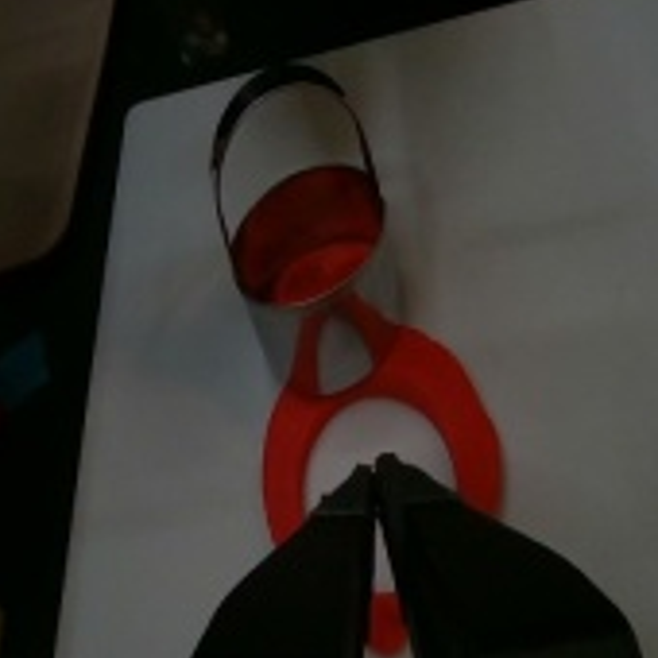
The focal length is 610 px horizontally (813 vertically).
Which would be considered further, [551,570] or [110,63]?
[110,63]

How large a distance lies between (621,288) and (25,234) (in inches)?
10.51

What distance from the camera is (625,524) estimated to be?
0.573ft

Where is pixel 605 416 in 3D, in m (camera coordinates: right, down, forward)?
(0.090, 0.021, 0.191)

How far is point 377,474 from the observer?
14.1 cm

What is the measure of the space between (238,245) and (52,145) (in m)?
0.184

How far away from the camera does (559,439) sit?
0.191 m

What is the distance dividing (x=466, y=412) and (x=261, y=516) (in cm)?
7.4

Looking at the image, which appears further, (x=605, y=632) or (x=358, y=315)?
(x=358, y=315)

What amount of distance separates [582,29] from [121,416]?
0.766 feet

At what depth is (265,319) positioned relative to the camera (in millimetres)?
195

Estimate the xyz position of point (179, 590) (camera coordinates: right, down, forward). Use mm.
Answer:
(-50, 66, 202)

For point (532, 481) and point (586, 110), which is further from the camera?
point (586, 110)

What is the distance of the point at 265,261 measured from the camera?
0.201 metres

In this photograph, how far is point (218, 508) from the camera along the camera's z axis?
0.211 meters

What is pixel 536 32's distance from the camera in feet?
0.907

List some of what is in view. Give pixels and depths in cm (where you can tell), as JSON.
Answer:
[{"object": "round metal cutter", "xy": [303, 210], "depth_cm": 20.4}, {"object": "red dough ring", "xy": [392, 388]}]

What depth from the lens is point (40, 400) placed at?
0.254m
